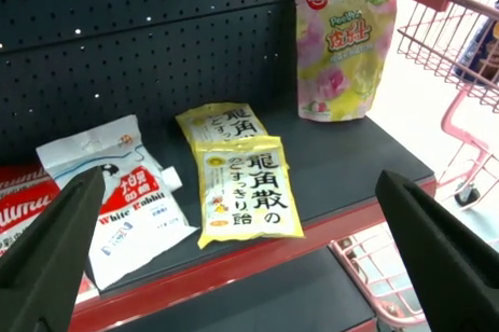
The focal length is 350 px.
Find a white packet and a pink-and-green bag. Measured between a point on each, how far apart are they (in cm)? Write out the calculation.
White packet: pixel (125, 202), depth: about 44.6 cm
Pink-and-green bag: pixel (341, 51), depth: about 55.6 cm
Offset in the image plane: about 39.2 cm
Depth offset = 55.6 - 44.6 = 11.0 cm
Total distance = sqrt(offset in the image plane^2 + depth offset^2) = sqrt(39.2^2 + 11.0^2) = 40.7 cm
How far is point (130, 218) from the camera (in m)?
0.436
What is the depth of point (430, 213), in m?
0.104
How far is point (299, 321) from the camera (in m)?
0.779
